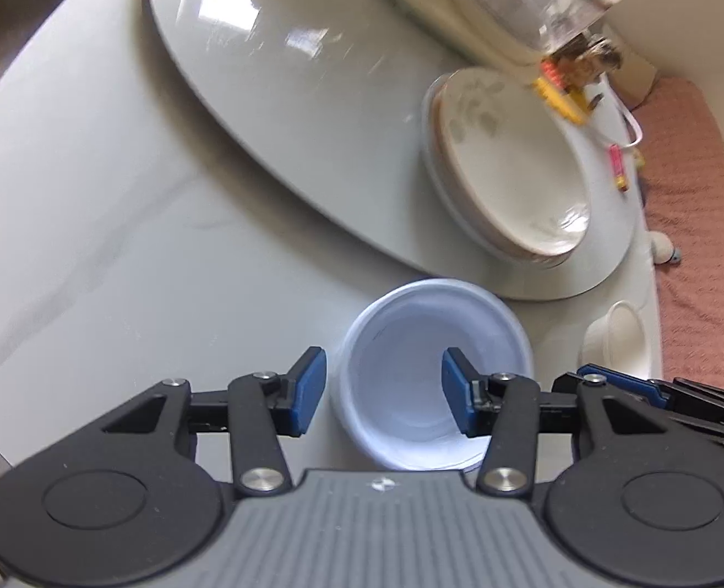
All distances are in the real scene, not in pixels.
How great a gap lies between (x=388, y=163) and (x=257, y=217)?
0.114 metres

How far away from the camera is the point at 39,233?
8.01 inches

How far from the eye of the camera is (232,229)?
26.7cm

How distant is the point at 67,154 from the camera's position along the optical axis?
0.723ft

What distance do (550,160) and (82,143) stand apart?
406mm

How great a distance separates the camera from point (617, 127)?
592 mm

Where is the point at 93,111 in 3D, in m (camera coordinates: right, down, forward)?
(-0.198, -0.127, 0.233)

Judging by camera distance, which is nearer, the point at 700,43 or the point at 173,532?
the point at 173,532

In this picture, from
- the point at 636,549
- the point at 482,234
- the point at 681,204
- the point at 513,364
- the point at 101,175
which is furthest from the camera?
the point at 681,204

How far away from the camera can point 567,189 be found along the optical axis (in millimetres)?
355

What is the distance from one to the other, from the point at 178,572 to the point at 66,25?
1.297 feet

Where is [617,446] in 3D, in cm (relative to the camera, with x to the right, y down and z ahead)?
(4.8, 3.0, 6.4)

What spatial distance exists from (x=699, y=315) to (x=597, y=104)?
3.560 ft

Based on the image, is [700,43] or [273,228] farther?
[700,43]

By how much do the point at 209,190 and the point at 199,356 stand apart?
4.39 inches

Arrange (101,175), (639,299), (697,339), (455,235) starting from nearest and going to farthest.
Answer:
(101,175), (455,235), (639,299), (697,339)

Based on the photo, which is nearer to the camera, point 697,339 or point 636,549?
point 636,549

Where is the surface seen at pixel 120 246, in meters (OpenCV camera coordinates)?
(-0.153, -0.027, 0.230)

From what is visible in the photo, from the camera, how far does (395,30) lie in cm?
36.6

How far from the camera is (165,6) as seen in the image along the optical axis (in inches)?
10.02

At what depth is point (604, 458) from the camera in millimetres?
61

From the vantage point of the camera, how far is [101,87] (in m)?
0.238

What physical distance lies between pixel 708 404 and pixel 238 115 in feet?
1.159
